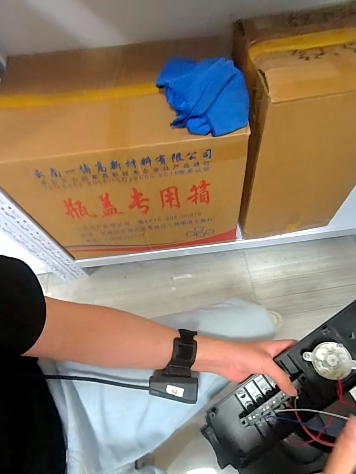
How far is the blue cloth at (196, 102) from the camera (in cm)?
57.7
